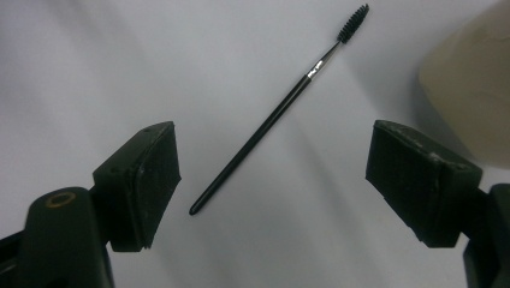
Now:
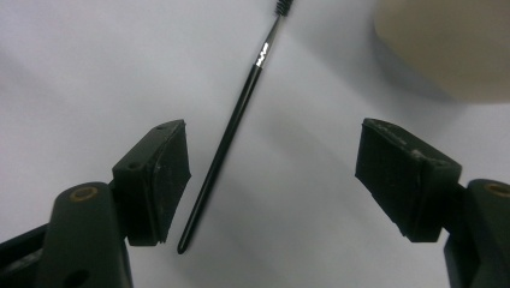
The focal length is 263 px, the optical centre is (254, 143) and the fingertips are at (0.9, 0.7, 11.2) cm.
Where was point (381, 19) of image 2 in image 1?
[426, 67]
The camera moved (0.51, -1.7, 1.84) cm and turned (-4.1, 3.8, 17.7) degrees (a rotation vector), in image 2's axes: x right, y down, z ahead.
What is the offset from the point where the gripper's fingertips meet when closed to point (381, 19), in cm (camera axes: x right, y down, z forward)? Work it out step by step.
Same point in image 1: (426, 67)
Lens distortion: small
Corrected for the turn = (426, 67) rotated by (4.1, -3.8, -17.7) degrees = (374, 3)
Parallax in y = 3 − 19 = -16 px
Pixels from centre = 3 − 143 = -140 px
Depth = (focal length × move down − pixels from centre × move ahead) / parallax = (263 × (-1.7) − (-140) × 1.84) / (-16) = (-447.1 − (-257.6)) / (-16) = -189.5 / (-16) = 11.8 cm
Right of the camera = (x − centre x) × depth / focal length = (381 − 254) × 11.8 / 263 = 5.7 cm
Down from the camera = (y − centre y) × depth / focal length = (19 − 143) × 11.8 / 263 = -5.6 cm
Offset = (right, down, depth) − fingertips = (5.7, -5.6, 11.8) − (0.9, 0.7, 11.2) = (4.8, -6.3, 0.6) cm
Would closing now pinch that exact spot? no
